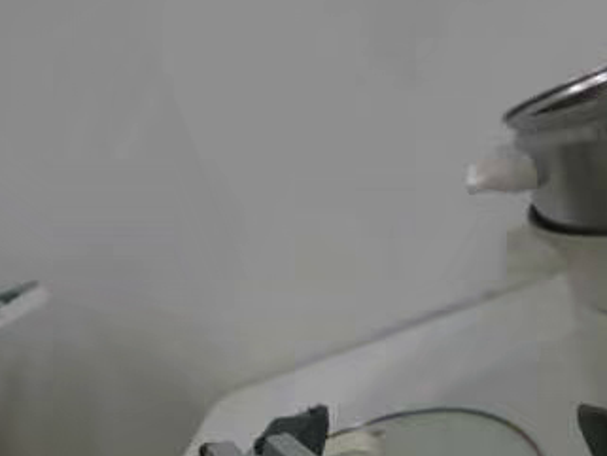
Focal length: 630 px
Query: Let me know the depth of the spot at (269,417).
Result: The spot at (269,417) sits about 26.1 inches away.
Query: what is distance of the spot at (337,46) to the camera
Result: Somewhere near 28.1 inches.
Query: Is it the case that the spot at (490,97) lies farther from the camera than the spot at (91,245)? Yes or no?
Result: No.
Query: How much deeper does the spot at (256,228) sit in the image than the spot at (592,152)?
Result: It's 17.9 inches deeper.
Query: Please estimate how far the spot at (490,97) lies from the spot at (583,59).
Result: It comes to 4.3 inches.
